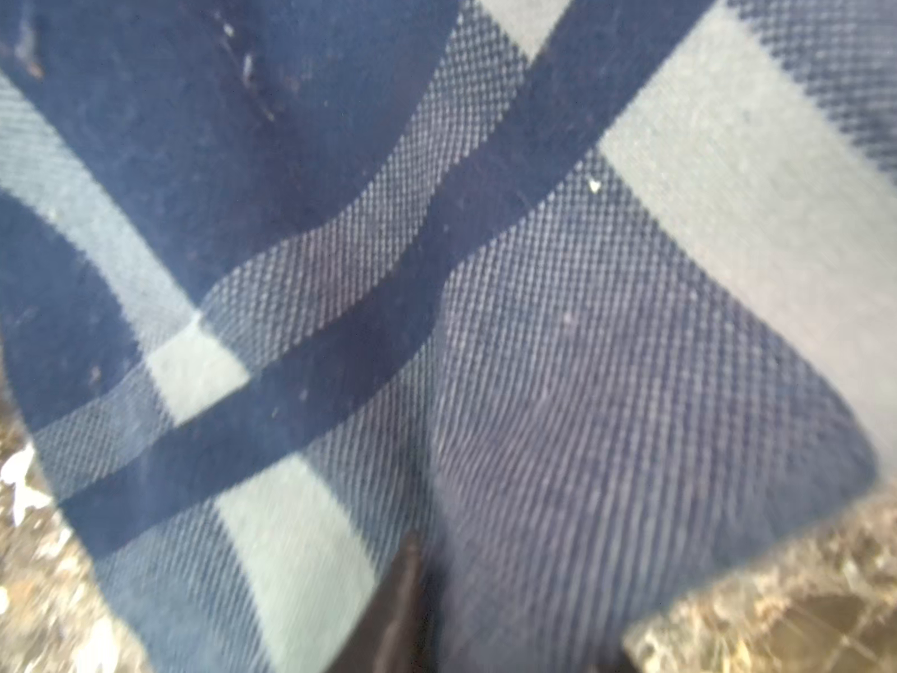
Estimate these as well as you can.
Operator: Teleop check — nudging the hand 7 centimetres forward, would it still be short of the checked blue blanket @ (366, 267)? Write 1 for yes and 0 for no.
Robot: 0
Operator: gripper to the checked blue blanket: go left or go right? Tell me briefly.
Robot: For the checked blue blanket, it's left.
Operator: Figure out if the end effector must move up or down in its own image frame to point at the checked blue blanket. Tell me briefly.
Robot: Up.
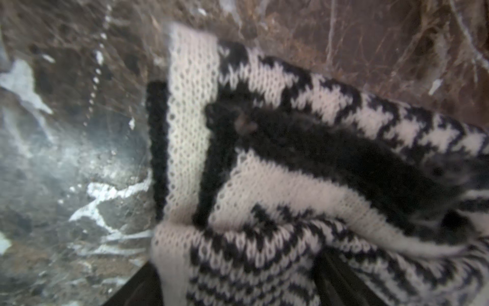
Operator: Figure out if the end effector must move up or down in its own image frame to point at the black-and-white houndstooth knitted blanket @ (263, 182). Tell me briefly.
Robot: Up.
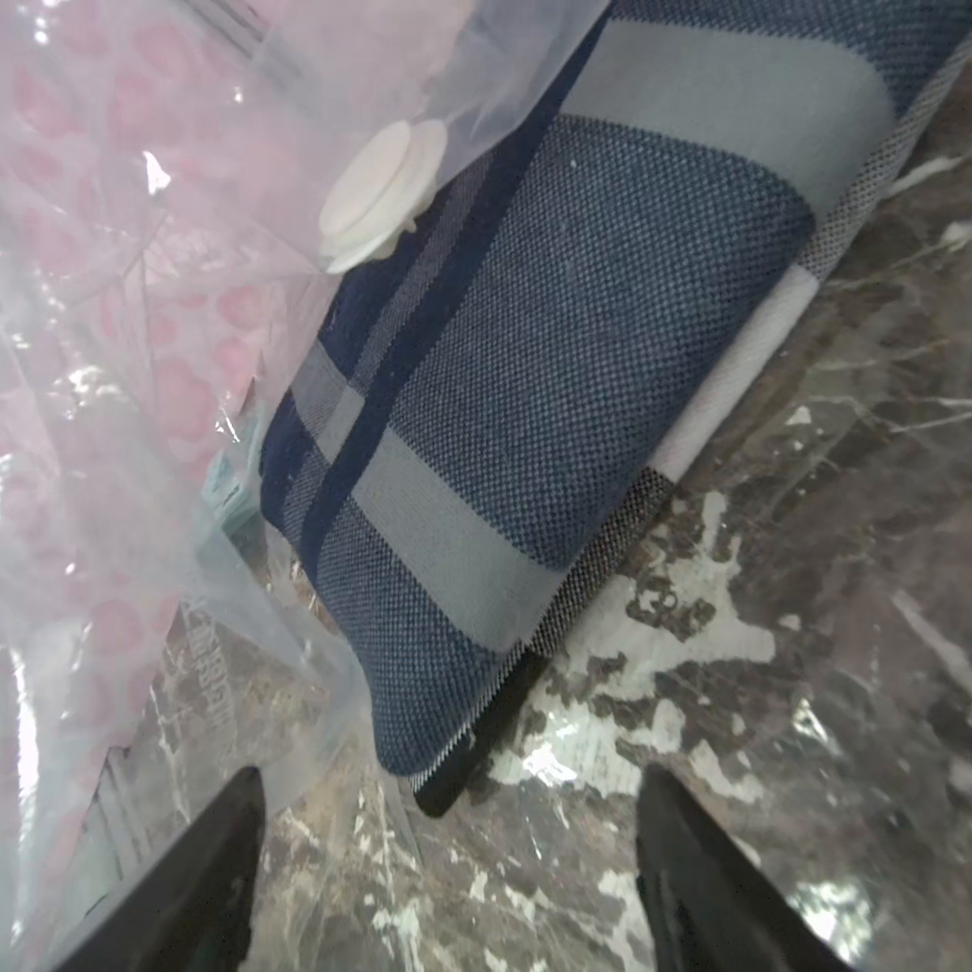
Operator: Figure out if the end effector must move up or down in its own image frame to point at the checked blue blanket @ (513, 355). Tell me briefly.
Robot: Up.
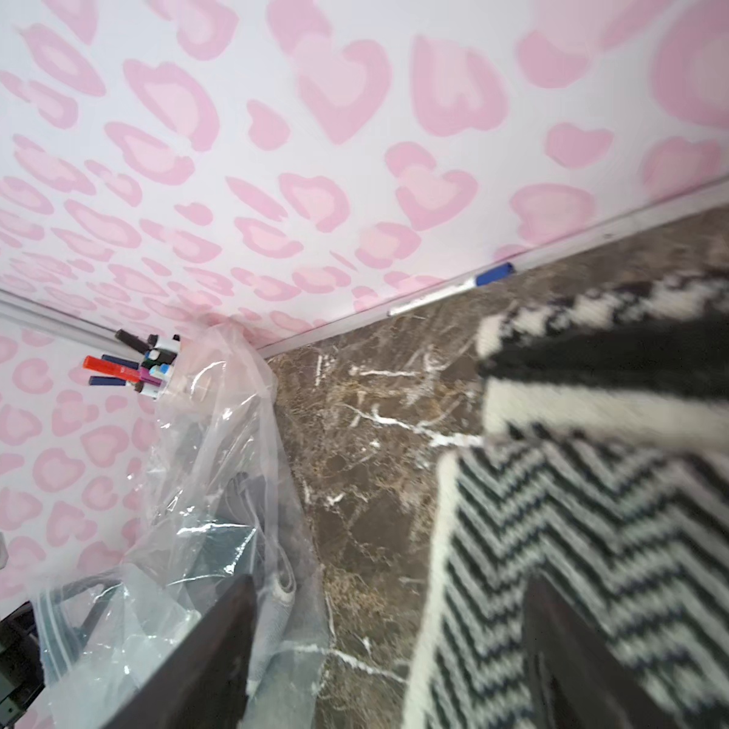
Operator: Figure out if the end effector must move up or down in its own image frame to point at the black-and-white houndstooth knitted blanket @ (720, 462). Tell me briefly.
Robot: Up.
